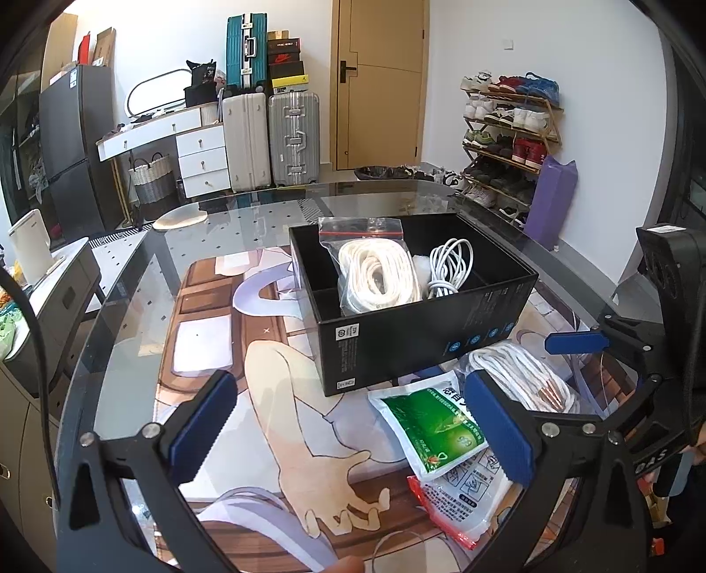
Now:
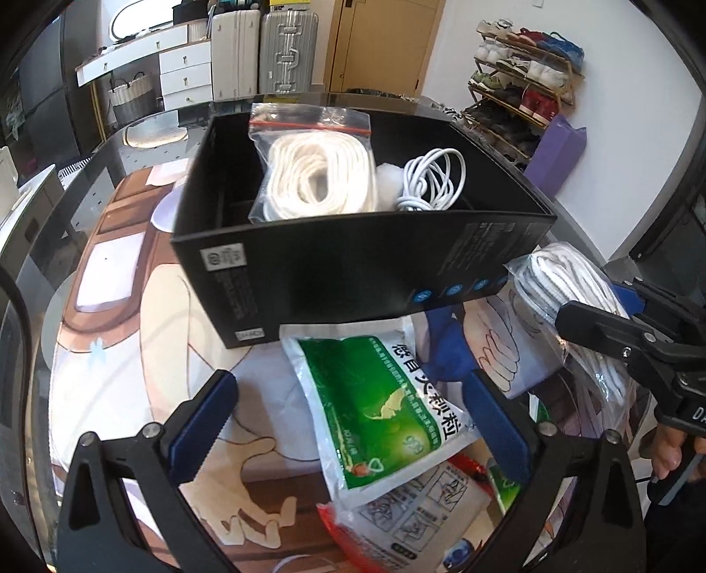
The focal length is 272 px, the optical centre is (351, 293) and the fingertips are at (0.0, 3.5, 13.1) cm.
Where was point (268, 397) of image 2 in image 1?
[360, 425]
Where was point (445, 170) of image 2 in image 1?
[458, 252]
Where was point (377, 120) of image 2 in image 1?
[405, 221]
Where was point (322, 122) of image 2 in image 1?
[369, 229]
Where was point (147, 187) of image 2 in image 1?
[218, 276]
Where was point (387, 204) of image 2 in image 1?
[422, 286]
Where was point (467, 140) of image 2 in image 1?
[471, 227]
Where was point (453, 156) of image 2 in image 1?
[463, 244]
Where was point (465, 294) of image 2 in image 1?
[483, 341]
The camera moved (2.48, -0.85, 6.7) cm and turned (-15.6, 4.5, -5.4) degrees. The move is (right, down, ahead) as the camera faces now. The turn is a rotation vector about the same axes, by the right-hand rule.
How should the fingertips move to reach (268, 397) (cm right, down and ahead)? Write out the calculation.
Same point in image 1: (360, 425)
Lens distortion: too large to triangulate
Depth by eye: about 11.3 cm
Right of the camera: about -3.8 cm
Down from the camera: about 4.8 cm
From the fingertips = (right, down, depth) - fingertips = (-3.8, 4.8, 11.3) - (0.0, 3.5, 13.1) = (-3.8, 1.3, -1.8) cm
Between the fingers? maybe
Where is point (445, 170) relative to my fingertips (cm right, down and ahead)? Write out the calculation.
Same point in image 1: (458, 252)
Lens distortion: too large to triangulate
Depth by eye: about 19.1 cm
Right of the camera: about 7.5 cm
Down from the camera: about -9.8 cm
From the fingertips = (right, down, depth) - fingertips = (7.5, -9.8, 19.1) - (0.0, 3.5, 13.1) = (7.5, -13.3, 6.0) cm
Between the fingers? no
